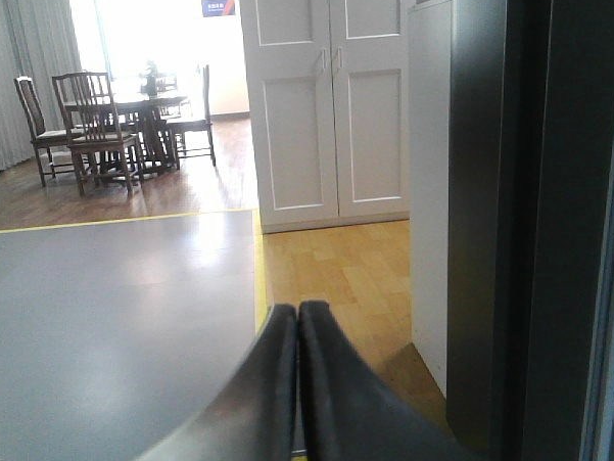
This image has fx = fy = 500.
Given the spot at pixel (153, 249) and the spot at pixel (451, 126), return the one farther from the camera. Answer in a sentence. Between the spot at pixel (153, 249) and the spot at pixel (451, 126), the object deeper in the scene is the spot at pixel (153, 249).
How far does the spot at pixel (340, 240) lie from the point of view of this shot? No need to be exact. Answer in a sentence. Looking through the camera, the spot at pixel (340, 240) is about 2.6m away.
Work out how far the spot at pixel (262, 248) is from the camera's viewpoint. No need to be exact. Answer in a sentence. The spot at pixel (262, 248) appears at a camera distance of 2.6m.
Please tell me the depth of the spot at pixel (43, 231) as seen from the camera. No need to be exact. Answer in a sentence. The spot at pixel (43, 231) has a depth from the camera of 3.4m.
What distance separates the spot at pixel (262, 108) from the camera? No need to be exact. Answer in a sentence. The distance from the camera to the spot at pixel (262, 108) is 2.6m.
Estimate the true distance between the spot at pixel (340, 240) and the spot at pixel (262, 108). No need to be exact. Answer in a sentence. A straight line from the spot at pixel (340, 240) to the spot at pixel (262, 108) would be 0.8m long.
